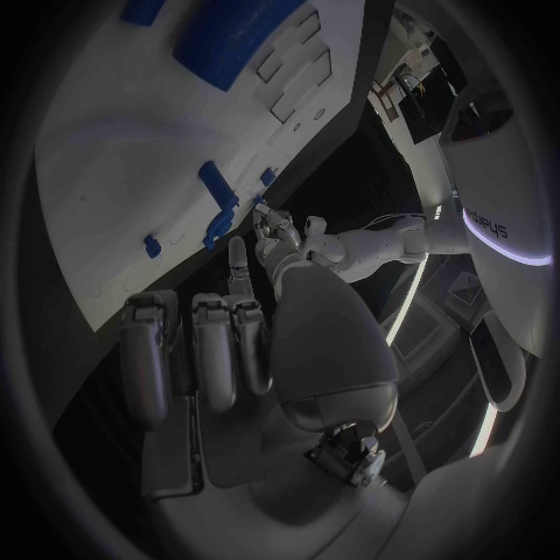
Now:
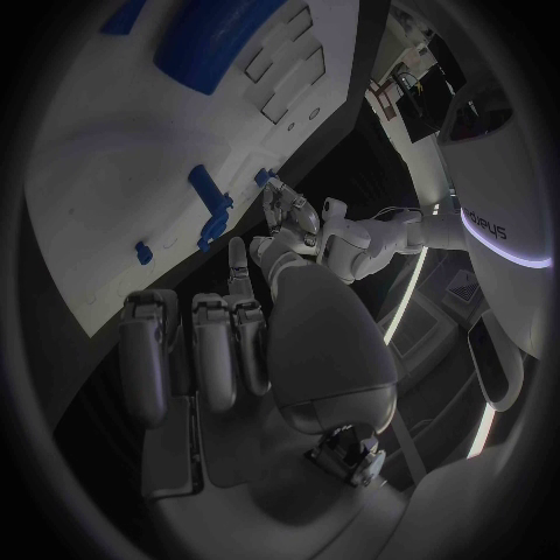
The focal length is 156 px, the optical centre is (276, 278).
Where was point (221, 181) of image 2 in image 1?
[228, 178]
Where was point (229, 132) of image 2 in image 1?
[238, 130]
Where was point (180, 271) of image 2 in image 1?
[184, 268]
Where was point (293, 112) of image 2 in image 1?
[300, 112]
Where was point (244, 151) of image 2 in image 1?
[251, 149]
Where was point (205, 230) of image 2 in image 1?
[211, 227]
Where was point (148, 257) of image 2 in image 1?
[157, 250]
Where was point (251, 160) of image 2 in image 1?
[258, 159]
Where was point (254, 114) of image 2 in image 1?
[263, 114]
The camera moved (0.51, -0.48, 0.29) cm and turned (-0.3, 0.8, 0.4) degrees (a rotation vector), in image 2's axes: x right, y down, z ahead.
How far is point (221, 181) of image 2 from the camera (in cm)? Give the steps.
In image 1: (228, 178)
Lens distortion: too large to triangulate
Depth ≈ 18.3 cm
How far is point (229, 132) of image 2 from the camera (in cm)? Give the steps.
In image 1: (238, 130)
Lens distortion: too large to triangulate
Depth ≈ 12.0 cm
